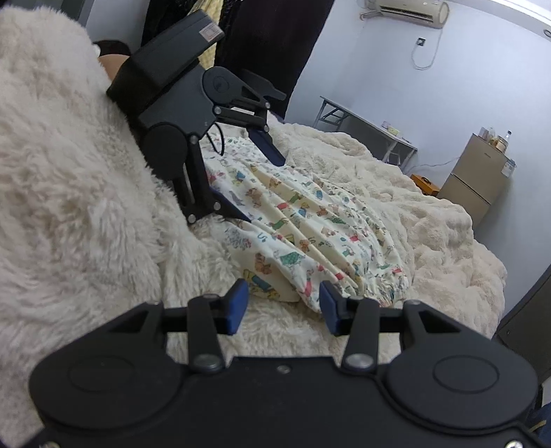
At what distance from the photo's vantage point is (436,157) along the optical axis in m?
1.92

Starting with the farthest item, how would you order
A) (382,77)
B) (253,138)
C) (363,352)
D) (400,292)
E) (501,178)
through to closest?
(382,77), (501,178), (400,292), (253,138), (363,352)

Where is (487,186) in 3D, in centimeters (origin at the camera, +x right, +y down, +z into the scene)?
(139.1, -24.9, 129.1)

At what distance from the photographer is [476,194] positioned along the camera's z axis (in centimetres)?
135.8

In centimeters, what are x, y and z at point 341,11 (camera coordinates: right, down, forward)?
(71.1, -237.0, 211.9)

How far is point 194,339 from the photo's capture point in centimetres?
6.7

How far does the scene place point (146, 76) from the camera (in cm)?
13.6

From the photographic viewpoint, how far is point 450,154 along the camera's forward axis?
1.81 meters

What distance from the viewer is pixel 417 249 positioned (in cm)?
61.1

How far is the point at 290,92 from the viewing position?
2.47 meters

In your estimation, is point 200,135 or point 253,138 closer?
point 200,135

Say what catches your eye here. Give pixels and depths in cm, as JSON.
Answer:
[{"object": "small fridge", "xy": [478, 171], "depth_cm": 132.9}, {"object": "garment", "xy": [310, 224], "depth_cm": 32.8}, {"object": "folding table", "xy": [375, 125], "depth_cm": 197.4}]

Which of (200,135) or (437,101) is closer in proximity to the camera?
(200,135)

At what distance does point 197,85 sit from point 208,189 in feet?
0.33

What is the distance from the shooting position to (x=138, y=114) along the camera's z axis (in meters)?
0.18

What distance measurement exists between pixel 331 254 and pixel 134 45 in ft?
7.44

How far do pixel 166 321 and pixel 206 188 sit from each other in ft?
0.54

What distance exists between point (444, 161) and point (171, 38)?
7.676 ft
